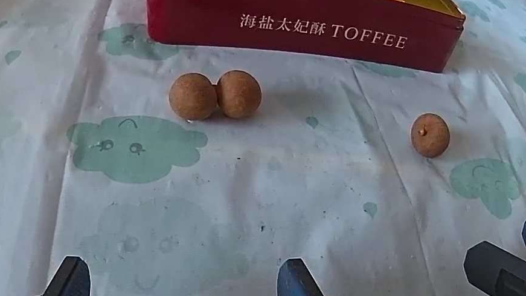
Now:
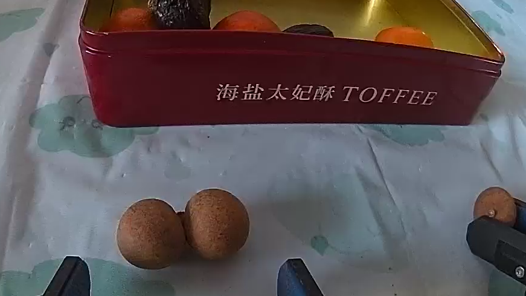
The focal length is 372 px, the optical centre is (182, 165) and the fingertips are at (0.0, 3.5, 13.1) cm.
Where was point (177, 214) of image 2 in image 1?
[212, 85]
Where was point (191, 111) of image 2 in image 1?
[221, 36]
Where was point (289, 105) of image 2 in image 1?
[292, 36]
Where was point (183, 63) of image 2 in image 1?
out of view
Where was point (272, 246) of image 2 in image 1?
[277, 117]
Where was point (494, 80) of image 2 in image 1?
[457, 34]
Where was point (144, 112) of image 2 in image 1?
[187, 33]
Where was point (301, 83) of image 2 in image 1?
[300, 18]
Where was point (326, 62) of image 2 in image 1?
[318, 4]
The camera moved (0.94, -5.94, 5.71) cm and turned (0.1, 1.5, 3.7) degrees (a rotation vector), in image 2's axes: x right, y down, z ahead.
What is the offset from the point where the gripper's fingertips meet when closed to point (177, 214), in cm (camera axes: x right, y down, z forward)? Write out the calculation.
In image 1: (212, 85)
Lens distortion: small
With the camera's turn undone = (212, 85) rotated by (-0.1, -1.5, -3.7) degrees = (197, 84)
Shift in y = 84 - 214 = -130 px
Pixels from centre = 84 - 165 = -81 px
Depth = (focal length * move down - pixels from centre * move ahead) / shift = (372 * (-5.94) - (-81) * 5.71) / (-130) = (-2209.68 - (-462.51)) / (-130) = -1747.17 / (-130) = 13.4 cm
Right of the camera = (x - centre x) * depth / focal length = (177 - 182) * 13.4 / 372 = -0.2 cm
Down from the camera = (y - centre y) * depth / focal length = (214 - 165) * 13.4 / 372 = 1.8 cm
From the fingertips = (right, down, depth) - fingertips = (-0.2, 1.8, 13.4) - (0.0, 3.5, 13.1) = (-0.2, -1.7, 0.3) cm
If I closed now, would that point be between the fingertips? maybe
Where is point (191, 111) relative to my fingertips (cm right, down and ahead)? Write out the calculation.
In image 1: (221, 36)
Lens distortion: too large to triangulate
Depth ≈ 17.0 cm
Right of the camera = (x - centre x) * depth / focal length = (191 - 182) * 17.0 / 372 = 0.4 cm
Down from the camera = (y - centre y) * depth / focal length = (111 - 165) * 17.0 / 372 = -2.5 cm
From the fingertips = (right, down, depth) - fingertips = (0.4, -2.5, 17.0) - (0.0, 3.5, 13.1) = (0.4, -6.0, 3.9) cm
If I closed now, would that point be between the fingertips? no
